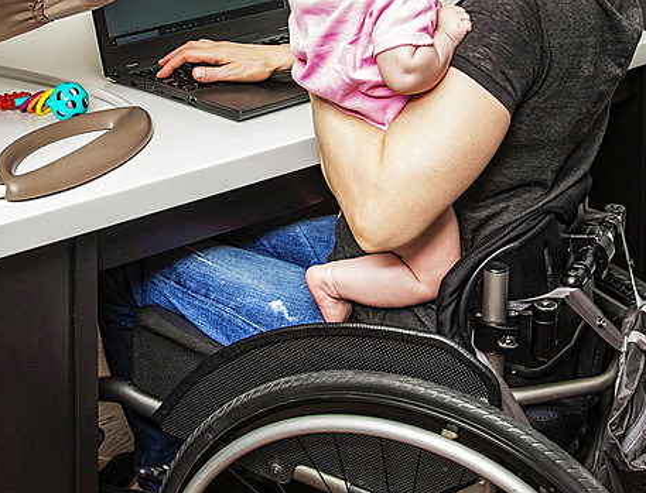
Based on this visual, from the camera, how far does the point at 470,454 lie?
4.59 feet

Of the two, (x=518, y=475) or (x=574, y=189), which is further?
(x=574, y=189)

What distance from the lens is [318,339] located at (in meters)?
1.54

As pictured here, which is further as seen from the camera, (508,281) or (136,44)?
(136,44)

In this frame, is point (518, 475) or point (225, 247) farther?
point (225, 247)

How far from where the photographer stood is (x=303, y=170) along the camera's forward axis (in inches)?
70.7

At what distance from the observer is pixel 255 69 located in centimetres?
187

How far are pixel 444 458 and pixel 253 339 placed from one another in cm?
25

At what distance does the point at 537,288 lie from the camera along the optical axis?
5.27 ft

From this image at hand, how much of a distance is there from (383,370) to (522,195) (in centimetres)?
26

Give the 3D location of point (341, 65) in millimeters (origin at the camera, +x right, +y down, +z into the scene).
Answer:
(20, -197, 1579)

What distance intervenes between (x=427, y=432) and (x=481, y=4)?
1.50 ft

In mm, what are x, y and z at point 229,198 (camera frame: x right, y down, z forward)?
(-111, -57, 1717)

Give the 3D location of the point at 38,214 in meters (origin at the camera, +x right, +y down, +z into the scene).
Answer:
(-0.29, -0.03, 1.47)

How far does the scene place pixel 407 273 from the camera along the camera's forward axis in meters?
1.63

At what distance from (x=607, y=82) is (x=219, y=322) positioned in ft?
1.70

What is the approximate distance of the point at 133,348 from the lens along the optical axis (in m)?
1.78

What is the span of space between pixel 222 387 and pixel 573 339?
390mm

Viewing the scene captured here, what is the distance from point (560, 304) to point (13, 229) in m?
0.59

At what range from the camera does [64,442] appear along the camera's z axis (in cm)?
163

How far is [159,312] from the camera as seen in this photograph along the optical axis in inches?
68.0
